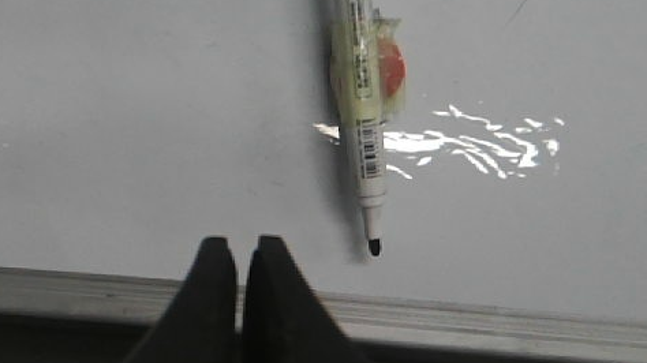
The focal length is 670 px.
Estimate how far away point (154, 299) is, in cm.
28.7
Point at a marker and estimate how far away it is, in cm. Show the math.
Location: (356, 81)
Edges: (332, 85), (380, 82)
Apparent size = sqrt((380 - 332)^2 + (85 - 82)^2) = 48 px
True size: about 1.9 cm
Depth = focal length * true size / apparent size = 670 * 1.9 / 48 = 26.5 cm
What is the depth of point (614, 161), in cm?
27.9
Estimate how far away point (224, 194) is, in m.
0.29
